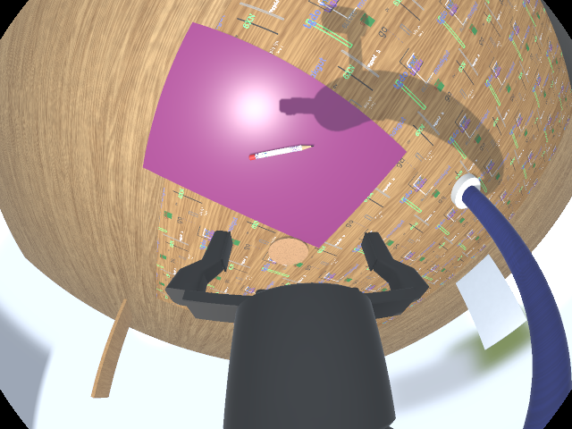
Measure the straight-line distance from the coaster located at (288, 250) to the surface at (451, 273). (in cm)
about 66.2 centimeters
Judge whether the surface at (237, 253) lies more than 67 centimeters away from the camera.
nope
How much distance separates the camera from the pencil located at (278, 152)? (in cm)
about 33.0 centimeters
how far away is the coaster located at (288, 250) from the camera in this shot
(in cm)
about 47.9 centimeters
Next, the distance between the pencil located at (278, 152) and the surface at (435, 104). (in cm)
about 30.6 centimeters
Range to the surface at (294, 157)? (in cm)
about 34.5 centimeters
Determine whether the surface at (270, 203) is positioned farther from the camera than the surface at (119, 83).
nope
